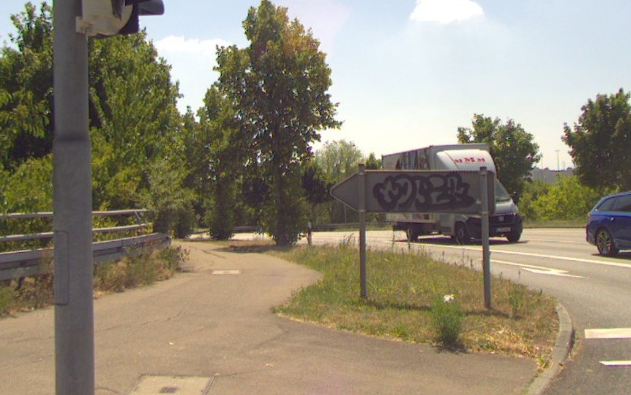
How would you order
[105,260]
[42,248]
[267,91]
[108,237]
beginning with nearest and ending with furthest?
1. [42,248]
2. [105,260]
3. [108,237]
4. [267,91]

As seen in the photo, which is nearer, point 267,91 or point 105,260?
point 105,260

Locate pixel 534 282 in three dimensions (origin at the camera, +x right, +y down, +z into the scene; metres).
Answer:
(3.46, 1.28, 11.94)

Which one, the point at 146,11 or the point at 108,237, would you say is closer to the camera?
the point at 146,11

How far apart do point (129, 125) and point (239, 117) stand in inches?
296

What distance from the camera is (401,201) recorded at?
902cm

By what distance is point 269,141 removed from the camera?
25.6 metres

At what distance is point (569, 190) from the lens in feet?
242

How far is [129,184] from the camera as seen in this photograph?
14.9 metres

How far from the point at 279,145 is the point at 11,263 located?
51.9 feet

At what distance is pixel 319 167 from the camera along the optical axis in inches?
2963

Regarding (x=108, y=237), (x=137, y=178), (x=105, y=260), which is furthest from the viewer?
(x=137, y=178)

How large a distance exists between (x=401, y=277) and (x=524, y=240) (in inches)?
564

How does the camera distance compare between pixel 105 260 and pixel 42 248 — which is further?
pixel 105 260

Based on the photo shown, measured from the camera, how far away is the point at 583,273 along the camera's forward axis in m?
13.2

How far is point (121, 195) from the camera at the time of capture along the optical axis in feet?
47.3

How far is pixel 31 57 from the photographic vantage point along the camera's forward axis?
59.6 feet

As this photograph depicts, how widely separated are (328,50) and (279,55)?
170 cm

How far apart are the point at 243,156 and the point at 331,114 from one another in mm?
3493

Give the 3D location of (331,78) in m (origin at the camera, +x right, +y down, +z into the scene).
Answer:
(0.54, -3.92, 24.77)

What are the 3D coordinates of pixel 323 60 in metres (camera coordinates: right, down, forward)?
(0.25, -4.44, 24.29)

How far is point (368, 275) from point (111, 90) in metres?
9.35

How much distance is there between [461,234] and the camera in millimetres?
24313
